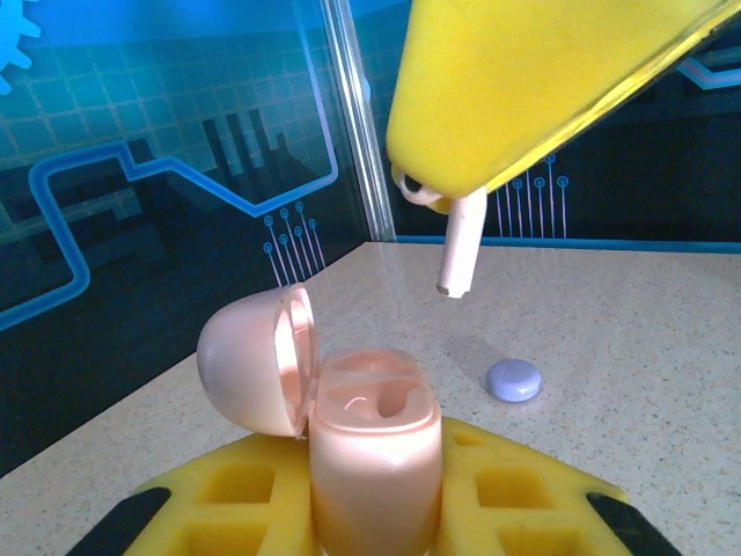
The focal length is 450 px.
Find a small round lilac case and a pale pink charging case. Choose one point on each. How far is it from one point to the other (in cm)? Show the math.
Small round lilac case: pixel (513, 379), depth ≈ 41.0 cm
Pale pink charging case: pixel (372, 447), depth ≈ 5.7 cm
Difference in the image plane ≈ 14.8 cm
Depth difference = 41.0 - 5.7 = 35.3 cm
Distance = √(difference in the image plane² + depth difference²) = √(14.8² + 35.3²) = 38.3 cm
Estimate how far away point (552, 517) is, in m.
0.06
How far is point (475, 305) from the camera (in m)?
0.59
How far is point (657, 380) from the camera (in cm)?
39.6
